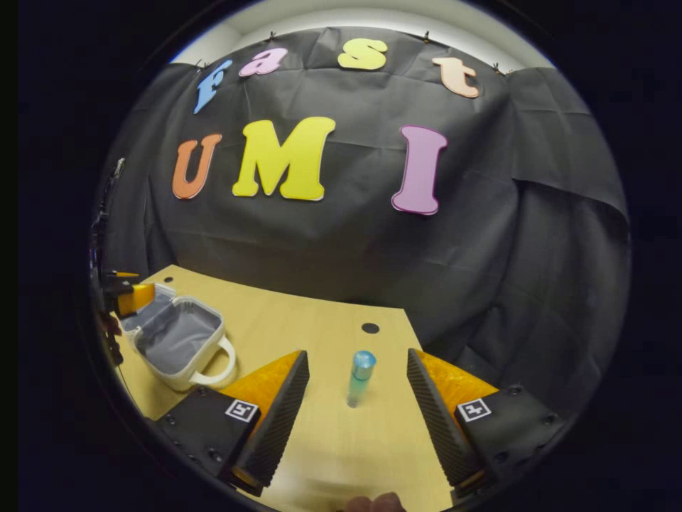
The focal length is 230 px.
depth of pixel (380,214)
0.64 metres
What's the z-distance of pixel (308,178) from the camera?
0.65 metres
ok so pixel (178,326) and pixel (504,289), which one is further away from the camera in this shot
pixel (504,289)
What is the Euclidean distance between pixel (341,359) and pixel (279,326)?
0.20 metres
